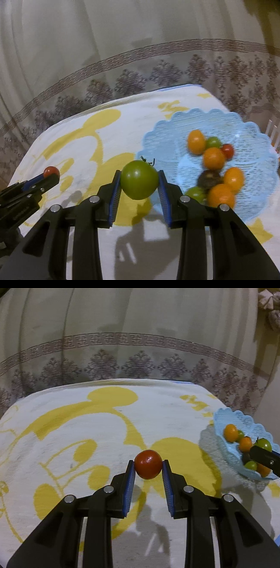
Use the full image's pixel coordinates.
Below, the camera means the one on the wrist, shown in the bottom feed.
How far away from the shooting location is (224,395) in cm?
60.3

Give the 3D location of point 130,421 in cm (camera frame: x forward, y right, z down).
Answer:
(30.3, -2.1, -1.6)

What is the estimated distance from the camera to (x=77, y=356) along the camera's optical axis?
395mm

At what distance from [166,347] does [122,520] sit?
575 millimetres

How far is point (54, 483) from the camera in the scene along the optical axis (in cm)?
16.9

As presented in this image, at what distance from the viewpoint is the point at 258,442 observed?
0.121 meters

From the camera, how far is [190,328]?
0.411 metres

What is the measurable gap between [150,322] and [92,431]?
1.439ft

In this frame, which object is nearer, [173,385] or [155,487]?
[155,487]

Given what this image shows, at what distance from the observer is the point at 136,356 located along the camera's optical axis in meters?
0.468

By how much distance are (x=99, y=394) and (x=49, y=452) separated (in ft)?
0.770

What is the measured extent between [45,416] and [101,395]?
0.176 meters

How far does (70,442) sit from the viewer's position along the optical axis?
0.239 m

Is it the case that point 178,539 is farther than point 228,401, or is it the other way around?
point 228,401

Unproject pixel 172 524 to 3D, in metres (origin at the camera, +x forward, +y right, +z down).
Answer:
(0.145, 0.043, 0.135)

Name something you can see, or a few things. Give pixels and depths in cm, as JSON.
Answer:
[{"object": "patterned curtain", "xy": [128, 352], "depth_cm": 44.8}, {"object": "red tomato", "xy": [148, 464], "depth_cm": 11.1}, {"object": "basket", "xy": [221, 419], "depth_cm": 27.6}]

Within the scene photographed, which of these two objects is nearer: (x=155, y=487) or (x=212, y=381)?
(x=155, y=487)

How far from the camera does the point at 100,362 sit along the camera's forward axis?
456 mm
